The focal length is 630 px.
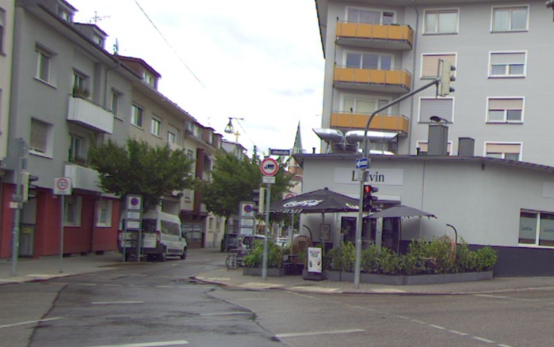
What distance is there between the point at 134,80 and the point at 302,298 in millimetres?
28622

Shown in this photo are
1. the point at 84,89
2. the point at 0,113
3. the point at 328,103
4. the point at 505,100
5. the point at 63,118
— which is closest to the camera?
the point at 0,113

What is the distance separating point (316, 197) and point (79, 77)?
60.0 ft

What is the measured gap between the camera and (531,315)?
1162 centimetres

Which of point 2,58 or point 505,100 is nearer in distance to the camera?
point 2,58

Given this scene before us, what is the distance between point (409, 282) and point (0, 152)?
54.7 ft

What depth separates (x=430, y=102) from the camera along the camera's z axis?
134 ft

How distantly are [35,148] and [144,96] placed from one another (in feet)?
49.5

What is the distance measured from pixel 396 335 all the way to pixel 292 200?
13542 mm

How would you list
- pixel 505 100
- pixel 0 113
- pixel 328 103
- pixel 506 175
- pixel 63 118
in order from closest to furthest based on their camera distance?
pixel 506 175 → pixel 0 113 → pixel 63 118 → pixel 505 100 → pixel 328 103

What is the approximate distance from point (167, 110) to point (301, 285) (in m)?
33.1

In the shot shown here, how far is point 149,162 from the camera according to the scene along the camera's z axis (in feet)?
104

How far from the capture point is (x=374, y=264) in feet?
69.7

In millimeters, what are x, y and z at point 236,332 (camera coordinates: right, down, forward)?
(-1839, 7326, 31076)

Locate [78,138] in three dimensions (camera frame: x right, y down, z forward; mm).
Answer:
(-9752, -1571, 35756)

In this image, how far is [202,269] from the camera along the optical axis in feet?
85.4

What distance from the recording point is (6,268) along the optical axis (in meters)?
23.3

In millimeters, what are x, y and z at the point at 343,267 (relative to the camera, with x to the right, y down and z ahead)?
(2296, 3137, 21888)

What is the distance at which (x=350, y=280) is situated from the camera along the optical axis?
2103 centimetres

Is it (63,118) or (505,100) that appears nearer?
(63,118)

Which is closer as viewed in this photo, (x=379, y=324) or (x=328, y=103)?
(x=379, y=324)

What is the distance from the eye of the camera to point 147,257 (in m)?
34.5

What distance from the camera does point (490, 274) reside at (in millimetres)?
22535
